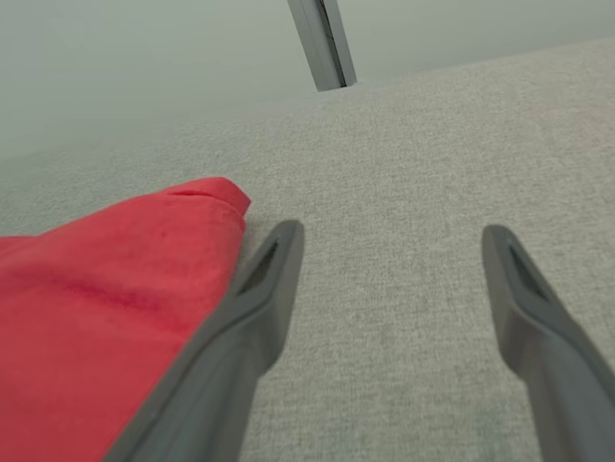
### Roughly how far is the spot at (394, 142) from the spot at (585, 42) in the actual scene?
8.4 inches.

### Which lies at a shorter distance from the camera: the spot at (412, 246) or the spot at (394, 142)?
The spot at (412, 246).

### Camera distance of the spot at (228, 142)?
13.7 inches.

### How far does the camera sit from the spot at (367, 108)?
13.0 inches.

### the depth at the spot at (585, 42)?
13.2 inches.

### camera to the spot at (579, 187) distance pls
7.7 inches.

### What's the z-distance of the spot at (501, 48) from the camera?
23.2 inches.

### How far would I have to move to get from the spot at (579, 187) to the spot at (501, 48) in a straight line?
18.9 inches.

